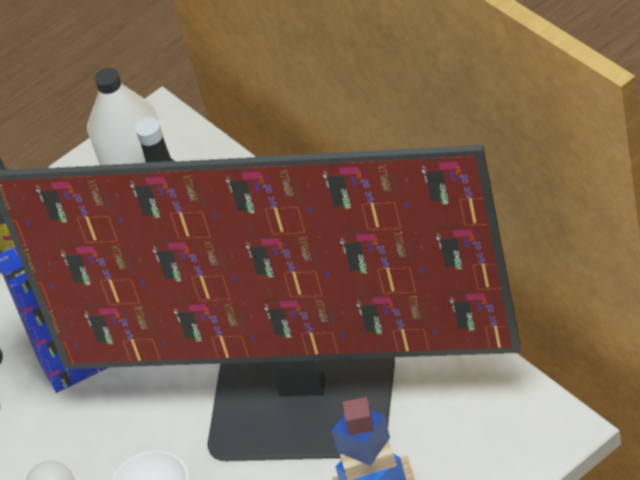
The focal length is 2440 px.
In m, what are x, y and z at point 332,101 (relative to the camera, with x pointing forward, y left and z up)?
(3.103, -0.016, 0.176)

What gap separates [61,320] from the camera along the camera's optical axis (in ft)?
9.451

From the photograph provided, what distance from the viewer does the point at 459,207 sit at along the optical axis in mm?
2662

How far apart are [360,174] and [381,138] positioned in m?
0.416

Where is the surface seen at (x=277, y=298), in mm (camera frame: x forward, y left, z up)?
(2810, 49, -67)

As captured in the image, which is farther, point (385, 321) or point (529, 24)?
point (385, 321)

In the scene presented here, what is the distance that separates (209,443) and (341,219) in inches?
15.43

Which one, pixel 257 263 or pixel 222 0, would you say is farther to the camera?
pixel 222 0

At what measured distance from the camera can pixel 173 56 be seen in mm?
4564

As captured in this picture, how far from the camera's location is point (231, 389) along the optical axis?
298.6 centimetres

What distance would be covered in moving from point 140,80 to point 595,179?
200.1 centimetres

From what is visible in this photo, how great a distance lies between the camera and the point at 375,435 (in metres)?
2.721

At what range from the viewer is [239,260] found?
9.076ft

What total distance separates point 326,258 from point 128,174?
0.247 metres

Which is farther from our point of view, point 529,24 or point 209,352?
point 209,352

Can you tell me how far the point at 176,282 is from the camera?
2807 millimetres

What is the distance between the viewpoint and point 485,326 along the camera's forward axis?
9.219 feet
